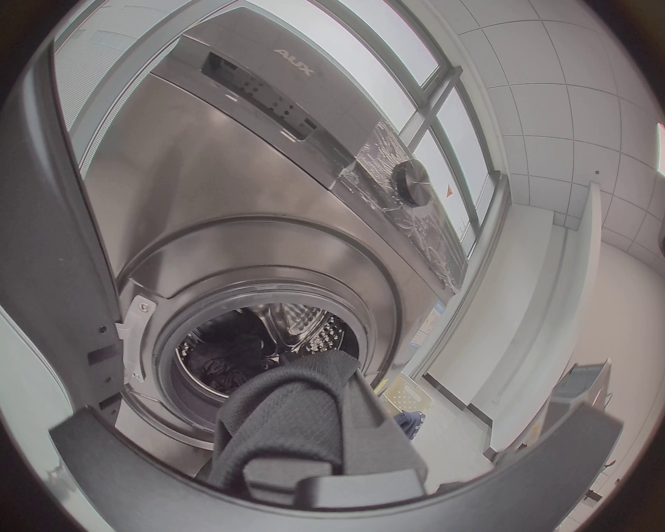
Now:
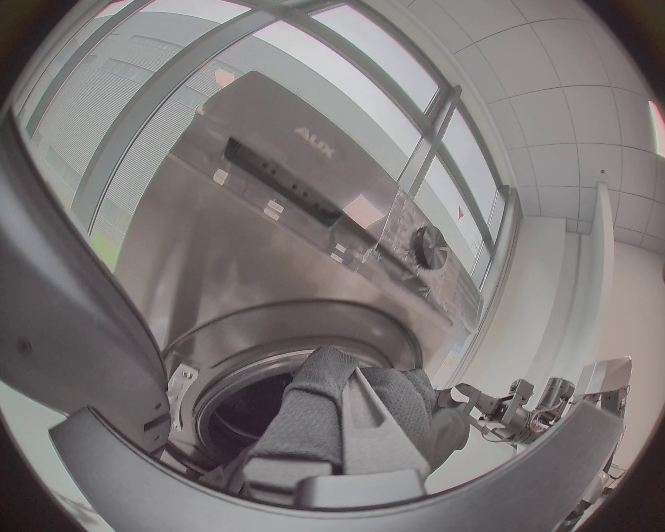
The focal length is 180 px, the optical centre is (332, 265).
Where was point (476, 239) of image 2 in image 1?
[461, 220]
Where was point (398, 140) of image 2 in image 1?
[391, 112]
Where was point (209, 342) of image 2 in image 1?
[169, 266]
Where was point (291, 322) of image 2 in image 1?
[259, 245]
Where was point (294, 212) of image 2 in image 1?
[269, 122]
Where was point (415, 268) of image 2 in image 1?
[396, 200]
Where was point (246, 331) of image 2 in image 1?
[210, 252]
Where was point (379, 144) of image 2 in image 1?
hidden
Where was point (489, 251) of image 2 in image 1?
[475, 232]
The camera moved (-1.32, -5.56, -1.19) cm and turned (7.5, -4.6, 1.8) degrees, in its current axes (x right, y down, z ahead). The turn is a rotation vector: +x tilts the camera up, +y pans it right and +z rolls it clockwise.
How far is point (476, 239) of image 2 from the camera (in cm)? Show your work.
Match in image 1: (461, 220)
Lens distortion: too large to triangulate
Depth by eye ≈ 172.4 cm
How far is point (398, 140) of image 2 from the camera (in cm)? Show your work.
Match in image 1: (391, 112)
Lens distortion: too large to triangulate
Depth by eye ≈ 108.2 cm
